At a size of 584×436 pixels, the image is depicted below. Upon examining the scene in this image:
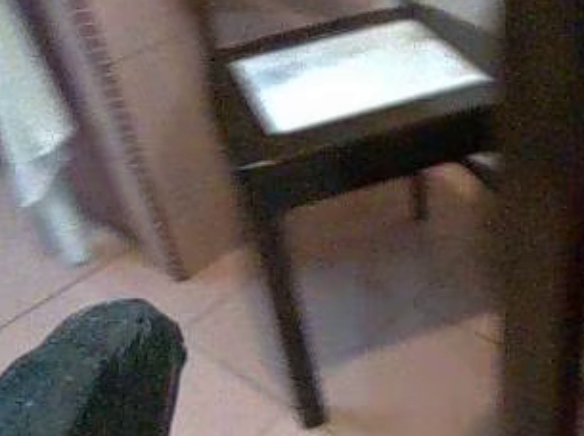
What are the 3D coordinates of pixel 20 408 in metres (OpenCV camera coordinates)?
(-0.024, 0.017, 0.072)

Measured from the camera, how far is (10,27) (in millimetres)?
1231

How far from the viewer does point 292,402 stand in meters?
1.08

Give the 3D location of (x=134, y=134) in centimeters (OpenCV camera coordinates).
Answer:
(-23.0, -12.2, 121.5)

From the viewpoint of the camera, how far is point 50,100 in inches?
50.92

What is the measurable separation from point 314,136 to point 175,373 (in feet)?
2.58

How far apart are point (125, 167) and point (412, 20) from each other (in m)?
0.50

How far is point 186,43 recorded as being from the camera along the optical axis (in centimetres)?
122.6

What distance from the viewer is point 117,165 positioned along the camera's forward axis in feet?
4.23

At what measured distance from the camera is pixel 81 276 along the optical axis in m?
1.41

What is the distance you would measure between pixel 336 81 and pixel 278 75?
82 mm

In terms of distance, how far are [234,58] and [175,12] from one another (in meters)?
0.17

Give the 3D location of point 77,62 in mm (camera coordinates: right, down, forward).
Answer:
(-302, -220, 1187)

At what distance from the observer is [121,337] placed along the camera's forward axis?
3.35 inches

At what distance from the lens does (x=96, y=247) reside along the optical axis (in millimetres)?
1468

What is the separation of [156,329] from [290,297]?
84.5 cm

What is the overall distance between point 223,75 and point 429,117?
30.4 centimetres

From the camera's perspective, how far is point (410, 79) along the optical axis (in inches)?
37.21
